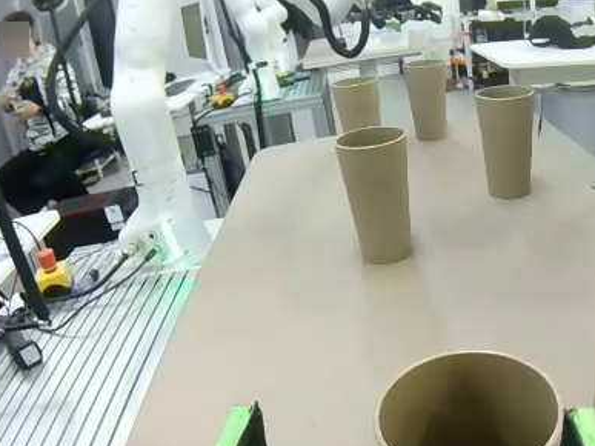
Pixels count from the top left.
What is the true 3D distance from pixel (442, 137) to pixel (343, 82), in mm? Digits only.
245
Given pixel (503, 400) and pixel (274, 220), return the one farther from the camera.
pixel (274, 220)
Compute the depth of pixel (315, 149) in camera coordinates. Answer in mm. Digits only.
1222
I want the one farther from the camera, pixel (219, 360) or pixel (442, 137).
pixel (442, 137)
Between pixel (497, 180) and pixel (503, 400), what's the distance, in mm? Digits only.
584
how far away is pixel (343, 82) from the camera in this shot
Answer in mm. Digits only.
1049
Depth reading at pixel (497, 180), in mm? Digits only.
795
Estimate, in the real 3D scene, the distance from pixel (315, 149) to pixel (219, 360). Answer in mm. Digits only.
720
